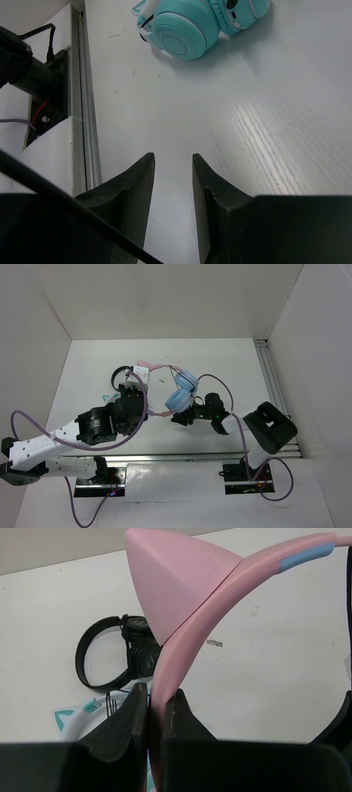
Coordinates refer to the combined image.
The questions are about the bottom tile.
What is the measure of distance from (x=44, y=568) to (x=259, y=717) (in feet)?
2.023

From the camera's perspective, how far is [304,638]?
1.801ft

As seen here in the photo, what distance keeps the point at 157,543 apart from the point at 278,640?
18.71 inches

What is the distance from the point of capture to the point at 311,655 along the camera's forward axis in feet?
1.740

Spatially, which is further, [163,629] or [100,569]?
[100,569]

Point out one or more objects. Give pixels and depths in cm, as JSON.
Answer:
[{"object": "pink headband", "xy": [192, 655], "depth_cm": 12.4}, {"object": "cat ear", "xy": [175, 573], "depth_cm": 11.7}]

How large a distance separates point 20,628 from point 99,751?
2.242 feet

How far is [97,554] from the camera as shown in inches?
29.43

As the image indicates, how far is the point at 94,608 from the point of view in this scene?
66.1 cm

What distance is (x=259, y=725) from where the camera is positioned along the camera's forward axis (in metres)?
0.484

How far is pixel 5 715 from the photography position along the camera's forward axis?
1.837 ft

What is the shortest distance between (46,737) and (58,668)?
13.6cm

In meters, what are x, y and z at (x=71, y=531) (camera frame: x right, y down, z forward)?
(-0.234, -0.289, 0.683)

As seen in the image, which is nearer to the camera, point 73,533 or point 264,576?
point 264,576

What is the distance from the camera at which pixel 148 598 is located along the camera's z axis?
126mm

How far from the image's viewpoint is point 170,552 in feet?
0.393

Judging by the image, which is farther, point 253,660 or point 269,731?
point 253,660

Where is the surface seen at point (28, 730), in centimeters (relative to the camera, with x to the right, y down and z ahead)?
(-26.0, 12.3, 53.9)
